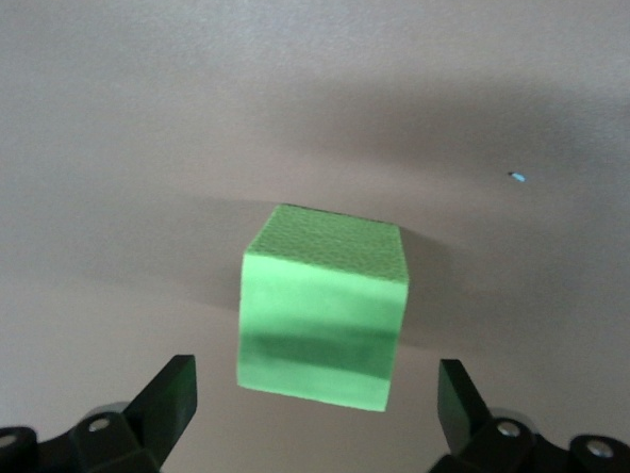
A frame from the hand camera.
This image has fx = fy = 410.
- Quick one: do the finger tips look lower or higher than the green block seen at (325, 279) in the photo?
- Lower.
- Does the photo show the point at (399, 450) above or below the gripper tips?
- Below.
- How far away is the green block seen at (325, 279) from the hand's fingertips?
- 4.5 centimeters.
